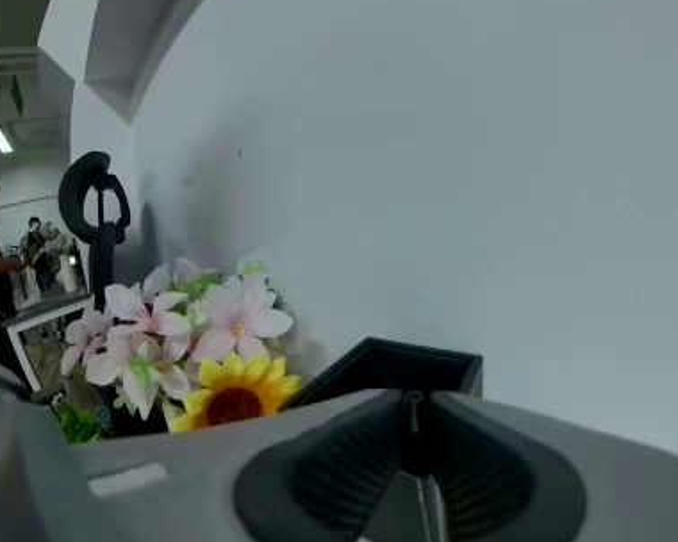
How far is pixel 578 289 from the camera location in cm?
10.2

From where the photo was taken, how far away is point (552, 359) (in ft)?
0.392

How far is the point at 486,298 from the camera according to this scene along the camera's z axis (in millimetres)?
140

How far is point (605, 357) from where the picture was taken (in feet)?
0.319

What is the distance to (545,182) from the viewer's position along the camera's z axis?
0.103 metres

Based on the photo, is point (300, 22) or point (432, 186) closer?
point (432, 186)

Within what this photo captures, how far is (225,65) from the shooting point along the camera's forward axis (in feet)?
0.912

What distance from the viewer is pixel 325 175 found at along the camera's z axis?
0.203 meters

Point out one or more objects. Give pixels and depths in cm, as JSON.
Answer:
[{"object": "pen", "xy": [413, 418], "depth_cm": 10.2}]

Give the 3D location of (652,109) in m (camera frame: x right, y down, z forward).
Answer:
(0.135, -0.075, 0.056)

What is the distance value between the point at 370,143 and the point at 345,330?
0.494 feet

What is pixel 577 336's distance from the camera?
107mm

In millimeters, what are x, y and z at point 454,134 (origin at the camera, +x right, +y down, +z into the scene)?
(60, -77, 129)

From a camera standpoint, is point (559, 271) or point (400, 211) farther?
point (400, 211)

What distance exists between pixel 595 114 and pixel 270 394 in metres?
0.251

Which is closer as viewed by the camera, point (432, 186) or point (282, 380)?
point (432, 186)

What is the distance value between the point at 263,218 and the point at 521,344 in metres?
0.252

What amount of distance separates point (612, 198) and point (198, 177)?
45.1cm
